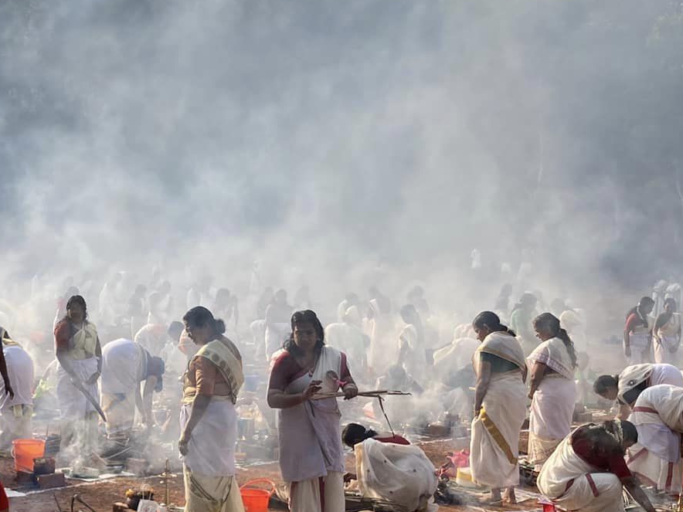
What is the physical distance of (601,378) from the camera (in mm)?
11047

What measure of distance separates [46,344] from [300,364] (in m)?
10.1

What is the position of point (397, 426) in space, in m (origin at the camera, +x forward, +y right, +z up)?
(14.23, 0.69, -2.17)

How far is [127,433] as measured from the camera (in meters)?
12.4

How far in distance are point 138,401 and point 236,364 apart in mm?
5188

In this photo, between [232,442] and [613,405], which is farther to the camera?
[613,405]

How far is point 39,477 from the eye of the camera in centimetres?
993

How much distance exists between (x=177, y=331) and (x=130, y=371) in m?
3.34

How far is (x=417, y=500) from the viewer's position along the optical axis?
8600 mm

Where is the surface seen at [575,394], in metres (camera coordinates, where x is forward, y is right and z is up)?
(11.17, 2.23, -1.35)

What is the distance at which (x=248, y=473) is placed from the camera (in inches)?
445

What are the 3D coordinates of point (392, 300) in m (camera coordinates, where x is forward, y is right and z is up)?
(24.17, 1.04, -0.96)

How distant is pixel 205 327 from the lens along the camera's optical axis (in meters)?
8.40

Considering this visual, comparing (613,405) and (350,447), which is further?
(613,405)

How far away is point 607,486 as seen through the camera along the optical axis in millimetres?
9159

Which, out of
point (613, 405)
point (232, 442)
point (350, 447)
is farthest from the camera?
point (613, 405)

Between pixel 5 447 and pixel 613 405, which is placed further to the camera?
pixel 613 405

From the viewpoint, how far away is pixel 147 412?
13138 millimetres

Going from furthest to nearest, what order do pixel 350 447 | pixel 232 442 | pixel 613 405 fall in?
pixel 613 405 > pixel 350 447 > pixel 232 442

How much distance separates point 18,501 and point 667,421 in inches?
219

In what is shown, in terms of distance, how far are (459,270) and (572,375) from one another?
2085 centimetres

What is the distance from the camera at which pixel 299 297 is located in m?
22.1

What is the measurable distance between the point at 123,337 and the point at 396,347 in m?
4.66
